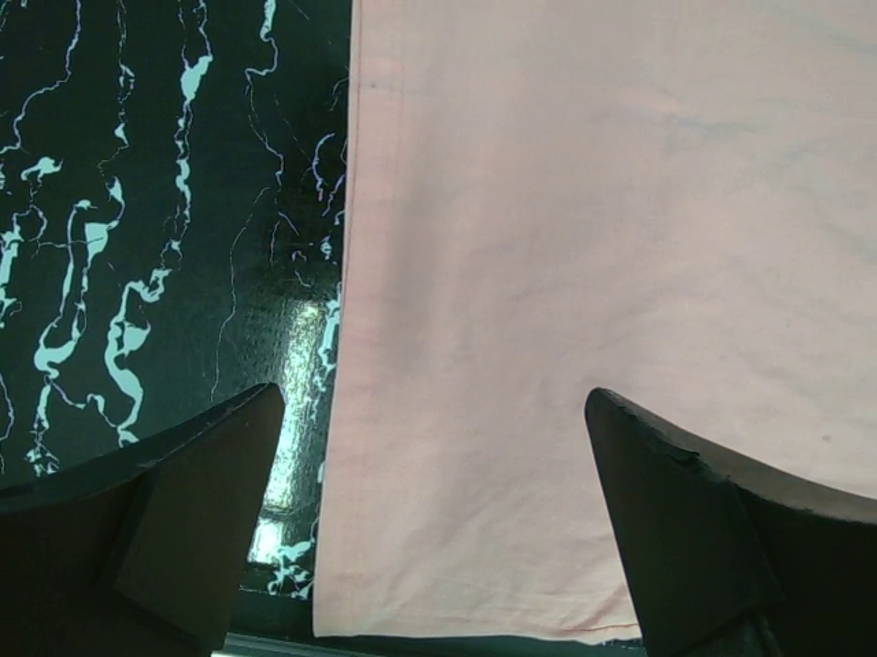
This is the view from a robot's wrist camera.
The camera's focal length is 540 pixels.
Compared with the fingertips, the cloth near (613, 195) sits off to the side by 10.7 centimeters right.
